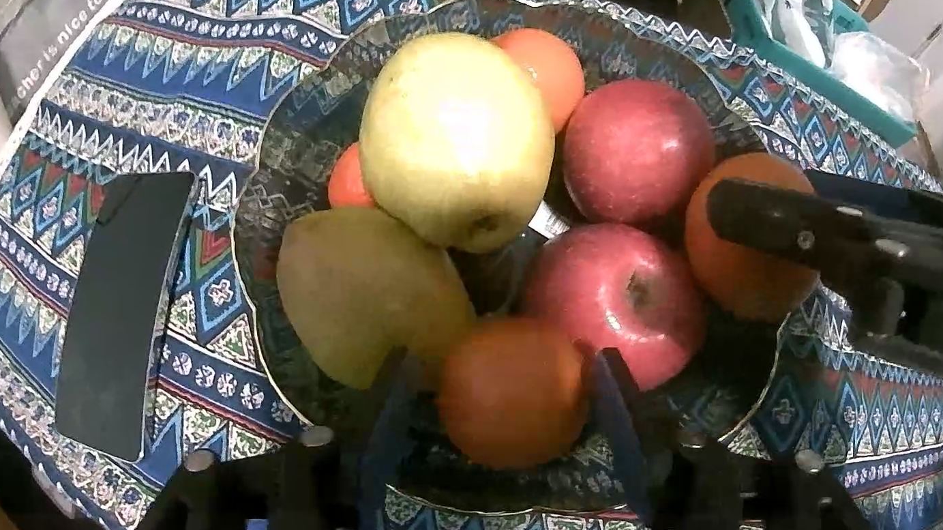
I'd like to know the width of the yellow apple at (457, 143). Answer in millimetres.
Roughly 64 mm.

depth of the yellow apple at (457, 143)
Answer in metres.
Roughly 0.117 m.

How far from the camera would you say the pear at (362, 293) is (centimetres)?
Roughly 11.9 cm.

